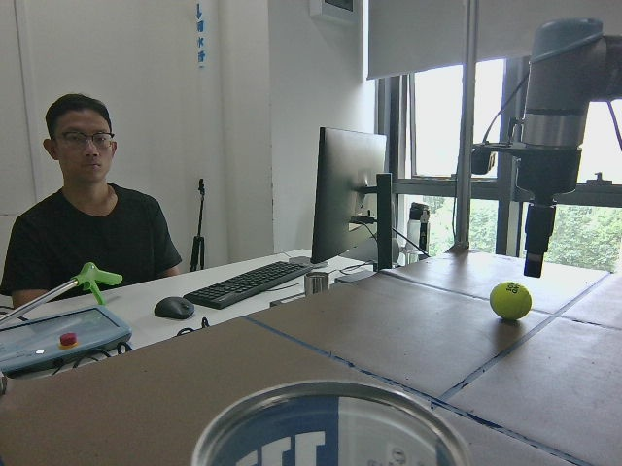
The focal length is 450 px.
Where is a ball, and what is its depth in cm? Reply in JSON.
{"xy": [510, 298], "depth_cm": 76.6}
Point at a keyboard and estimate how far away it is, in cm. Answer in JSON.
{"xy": [245, 285], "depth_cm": 130.5}
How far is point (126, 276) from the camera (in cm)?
141.0
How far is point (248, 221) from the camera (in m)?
2.632
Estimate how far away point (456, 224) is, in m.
1.327
